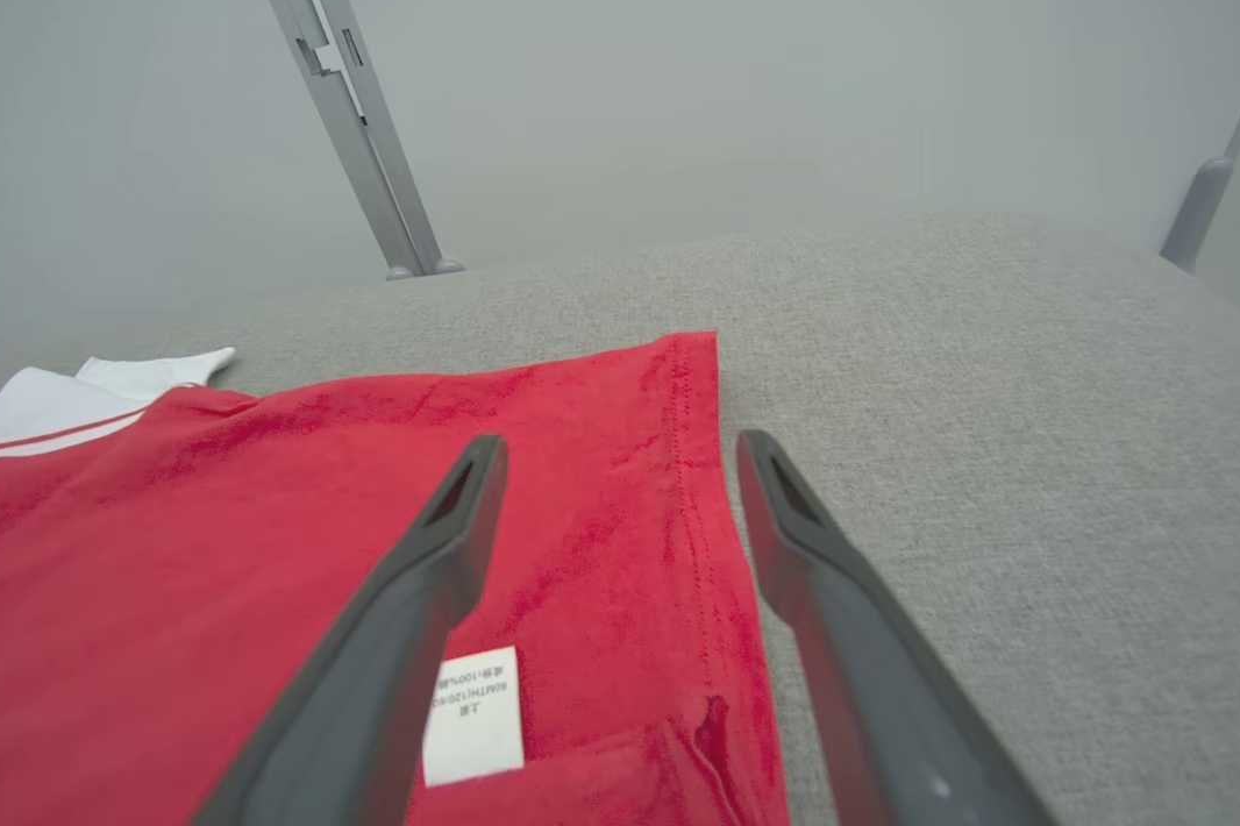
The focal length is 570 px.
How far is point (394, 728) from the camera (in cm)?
6.2
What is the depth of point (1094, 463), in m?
0.20
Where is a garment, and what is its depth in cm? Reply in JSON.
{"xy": [262, 546], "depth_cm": 21.5}
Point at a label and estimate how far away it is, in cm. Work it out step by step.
Pixel: (472, 716)
Edge pixels: (466, 657), (474, 777)
Apparent size = sqrt((474 - 466)^2 + (777 - 657)^2) = 120 px
Physical size: about 3.1 cm
Depth = focal length * physical size / apparent size = 570 * 3.1 / 120 = 14.7 cm
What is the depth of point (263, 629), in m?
0.19
